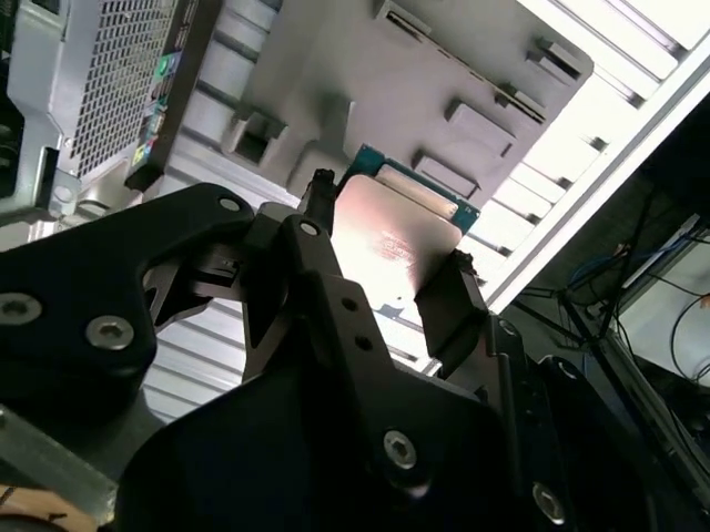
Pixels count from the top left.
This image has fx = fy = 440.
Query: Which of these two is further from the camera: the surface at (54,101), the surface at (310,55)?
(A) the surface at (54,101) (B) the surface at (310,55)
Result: B
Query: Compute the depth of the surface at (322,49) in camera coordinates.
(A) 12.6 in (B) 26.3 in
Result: A
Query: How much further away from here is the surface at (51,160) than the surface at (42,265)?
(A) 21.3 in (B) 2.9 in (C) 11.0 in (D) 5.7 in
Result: D
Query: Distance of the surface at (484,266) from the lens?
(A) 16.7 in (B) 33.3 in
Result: A
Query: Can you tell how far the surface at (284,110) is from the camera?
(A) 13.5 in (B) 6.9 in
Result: A
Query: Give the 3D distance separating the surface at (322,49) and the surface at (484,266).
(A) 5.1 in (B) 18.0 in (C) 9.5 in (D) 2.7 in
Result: C
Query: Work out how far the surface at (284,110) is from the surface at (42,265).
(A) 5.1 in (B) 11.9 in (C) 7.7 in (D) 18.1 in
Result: B
